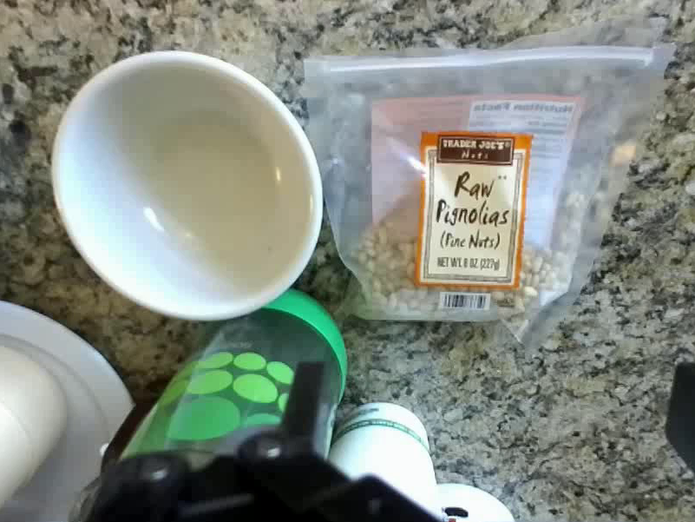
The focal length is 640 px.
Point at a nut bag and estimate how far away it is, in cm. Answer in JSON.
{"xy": [472, 208], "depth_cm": 33.5}
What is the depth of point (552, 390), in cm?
41.5
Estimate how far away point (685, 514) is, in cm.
45.2
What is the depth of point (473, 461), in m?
0.439
